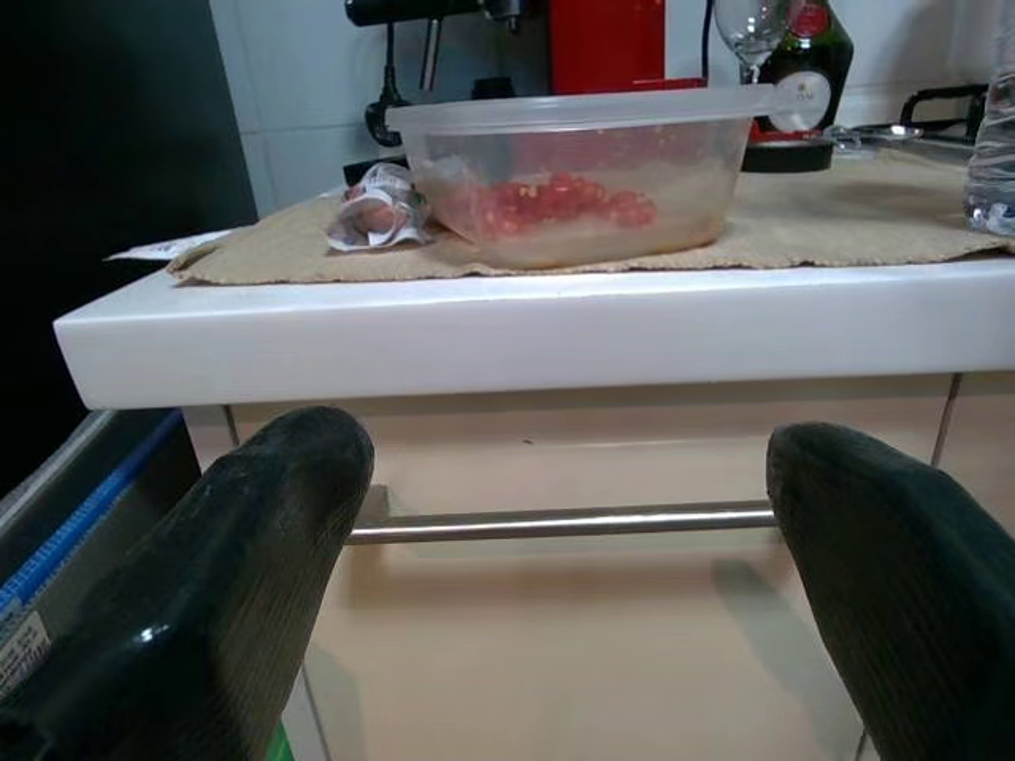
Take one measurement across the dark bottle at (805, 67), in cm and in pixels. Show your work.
True size ≈ 8.4 cm
Edge pixels: (763, 66), (849, 69)
Size in the image = √((849 − 763)² + (69 − 66)²) = 86 px
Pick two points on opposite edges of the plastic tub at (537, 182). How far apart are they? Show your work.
True size ≈ 13.5 cm
Edge pixels: (419, 189), (738, 172)
Size in the image = √((738 − 419)² + (189 − 172)²) = 319 px
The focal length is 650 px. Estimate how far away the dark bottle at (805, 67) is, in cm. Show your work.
Depth = focal length × true size / size in the image = 650 × 8.4 / 86 = 63.5 cm
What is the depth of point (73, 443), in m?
0.316
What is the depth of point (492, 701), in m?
0.338
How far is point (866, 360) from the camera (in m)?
0.235
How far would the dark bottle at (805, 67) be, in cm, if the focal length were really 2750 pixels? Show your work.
Depth = focal length × true size / size in the image = 2750 × 8.4 / 86 = 268.6 cm
